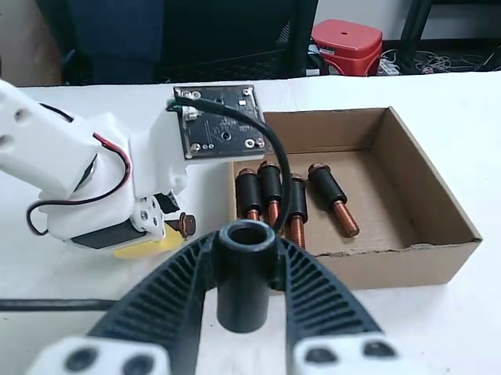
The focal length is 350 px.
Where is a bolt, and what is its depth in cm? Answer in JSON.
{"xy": [322, 181], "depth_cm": 29.2}
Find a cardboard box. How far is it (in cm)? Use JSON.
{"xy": [416, 238], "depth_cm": 27.1}
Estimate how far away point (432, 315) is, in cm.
23.1
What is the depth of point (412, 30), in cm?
193.4
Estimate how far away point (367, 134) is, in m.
0.333
